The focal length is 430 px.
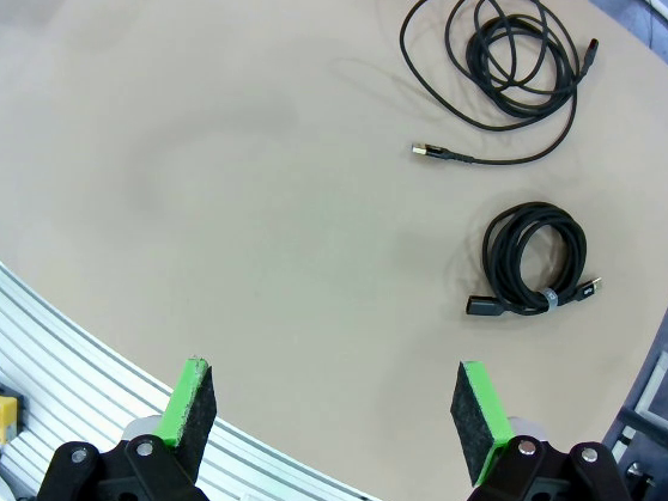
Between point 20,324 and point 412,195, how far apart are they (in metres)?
0.579

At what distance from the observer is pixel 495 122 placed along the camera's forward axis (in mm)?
388

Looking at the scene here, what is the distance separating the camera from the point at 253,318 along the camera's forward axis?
382 millimetres

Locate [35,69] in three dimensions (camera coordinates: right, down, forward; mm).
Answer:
(-347, -215, 390)

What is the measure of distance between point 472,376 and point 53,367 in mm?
617

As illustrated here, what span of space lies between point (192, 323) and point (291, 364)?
99 mm

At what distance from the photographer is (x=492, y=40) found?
0.387 m

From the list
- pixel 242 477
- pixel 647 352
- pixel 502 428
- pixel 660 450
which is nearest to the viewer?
pixel 502 428

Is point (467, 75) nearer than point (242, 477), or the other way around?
point (467, 75)

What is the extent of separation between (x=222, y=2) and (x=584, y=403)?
1.847 feet

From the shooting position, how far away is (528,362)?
0.381 m

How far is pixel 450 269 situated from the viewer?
1.258 feet

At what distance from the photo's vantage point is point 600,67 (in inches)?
15.34

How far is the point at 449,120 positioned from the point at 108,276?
361 millimetres

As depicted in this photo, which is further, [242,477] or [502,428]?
[242,477]

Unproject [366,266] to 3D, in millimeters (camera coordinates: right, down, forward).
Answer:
(29, 14, 383)

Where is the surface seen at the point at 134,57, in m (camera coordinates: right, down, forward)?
(-0.207, -0.203, 0.390)

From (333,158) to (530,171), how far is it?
191 millimetres

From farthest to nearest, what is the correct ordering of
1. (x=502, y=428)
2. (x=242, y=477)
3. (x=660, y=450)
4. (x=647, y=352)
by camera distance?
(x=660, y=450), (x=242, y=477), (x=647, y=352), (x=502, y=428)

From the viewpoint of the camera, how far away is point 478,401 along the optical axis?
110mm

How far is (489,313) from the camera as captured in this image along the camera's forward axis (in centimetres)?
36.5

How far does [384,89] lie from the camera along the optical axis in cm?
38.8
